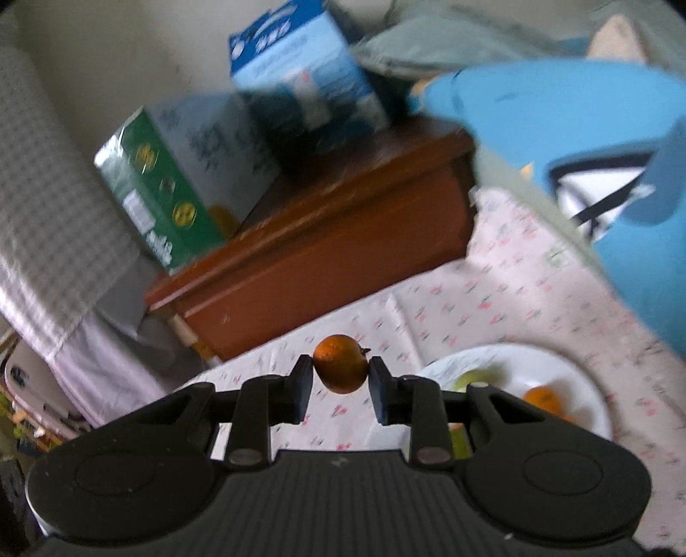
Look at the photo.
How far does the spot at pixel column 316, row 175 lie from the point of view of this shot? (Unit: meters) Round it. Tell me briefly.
Approximately 0.44 m.

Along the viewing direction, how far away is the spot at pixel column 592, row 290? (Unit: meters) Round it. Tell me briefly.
The depth is 0.19 m.

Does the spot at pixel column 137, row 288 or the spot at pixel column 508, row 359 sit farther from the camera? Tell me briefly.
The spot at pixel column 137, row 288, by depth.

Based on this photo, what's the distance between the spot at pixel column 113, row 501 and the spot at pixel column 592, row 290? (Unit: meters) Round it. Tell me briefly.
Looks like 0.29 m.

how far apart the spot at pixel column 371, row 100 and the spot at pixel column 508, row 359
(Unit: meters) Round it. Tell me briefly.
approx 0.44 m

